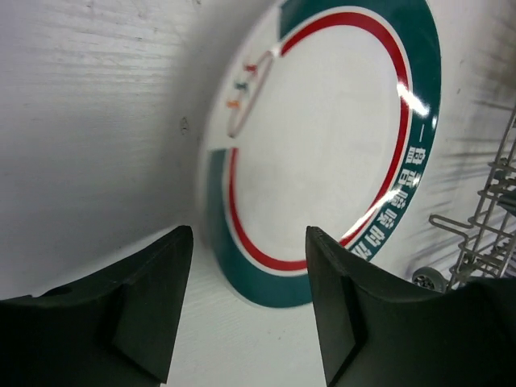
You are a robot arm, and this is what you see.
Query: Is the plate seen at x=322, y=145 sitting left or right of the fingertips?
Result: right
Query: how far till the fingertips are even with the plate seen at x=322, y=145
Give it in centimeters. Number only.
Result: 6.1
